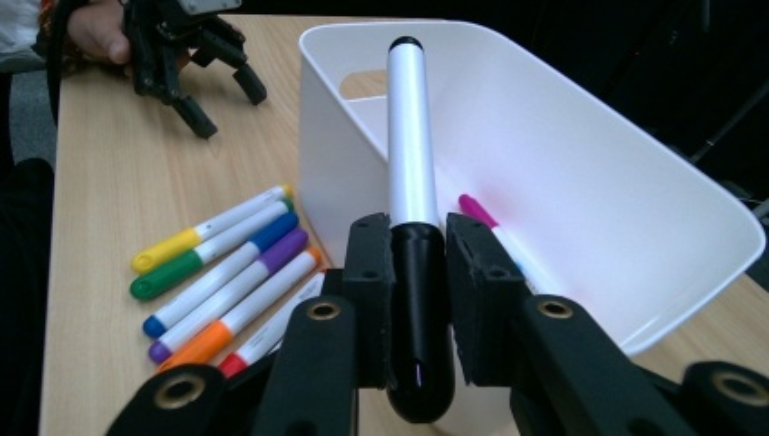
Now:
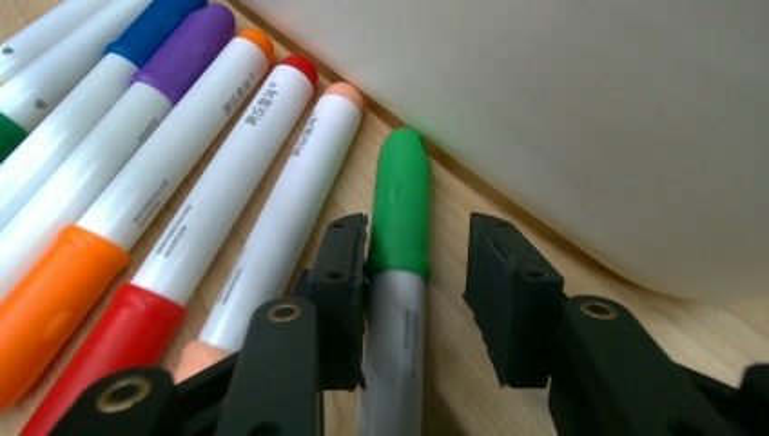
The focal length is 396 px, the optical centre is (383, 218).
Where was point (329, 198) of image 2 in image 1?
hidden
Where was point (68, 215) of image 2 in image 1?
[215, 313]
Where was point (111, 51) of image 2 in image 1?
[250, 240]
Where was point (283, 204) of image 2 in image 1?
hidden
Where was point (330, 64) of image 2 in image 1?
hidden
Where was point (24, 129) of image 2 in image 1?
[203, 264]
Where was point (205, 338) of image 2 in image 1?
hidden
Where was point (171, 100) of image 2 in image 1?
[270, 273]
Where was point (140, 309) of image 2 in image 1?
[236, 365]
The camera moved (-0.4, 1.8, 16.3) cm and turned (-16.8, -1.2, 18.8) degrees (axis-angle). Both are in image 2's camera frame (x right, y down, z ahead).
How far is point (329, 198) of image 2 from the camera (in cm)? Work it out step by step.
Same point in image 1: hidden, so can't triangulate
Depth ≈ 12.4 cm
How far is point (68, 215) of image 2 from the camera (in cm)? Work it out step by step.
Same point in image 1: (215, 313)
Lens distortion: small
With the camera's turn undone = (215, 313) rotated by (16.8, 1.2, -18.8) degrees = (251, 242)
Disparity in x = 251 − 68 = 183 px
Pixels from centre = 251 − 383 = -132 px
Depth = (focal length × move right − pixels from centre × move ahead) / disparity = (396 × (-0.4) − (-132) × 16.3) / 183 = (-158.4 − (-2151.6)) / 183 = 1993.2 / 183 = 10.9 cm
